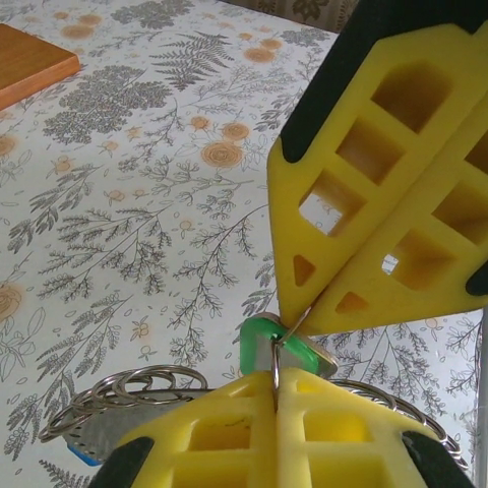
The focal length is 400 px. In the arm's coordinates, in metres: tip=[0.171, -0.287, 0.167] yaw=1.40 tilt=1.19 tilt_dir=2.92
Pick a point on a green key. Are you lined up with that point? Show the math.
Green key: pixel (265, 338)
Going straight down, the gripper lands: below the image
Error right in the image ≈ -0.004 m
Error up in the image ≈ 0.010 m
Image right, in the arm's axes = (cos(yaw), sin(yaw)) = (cos(1.40), sin(1.40)) = (0.170, 0.985)
Image up, in the arm's axes = (-sin(yaw), cos(yaw)) = (-0.985, 0.170)
Move = error right * image right + error up * image up = -0.004 * (0.170, 0.985) + 0.010 * (-0.985, 0.170) = (-0.011, -0.002) m
Target = tip + move = (0.171, -0.287) + (-0.011, -0.002) = (0.160, -0.289) m
Length of the move = sqrt((-0.011)^2 + (-0.002)^2) = 0.011 m
Lined up (within 0.02 m)? 0.011 < 0.02, so yes
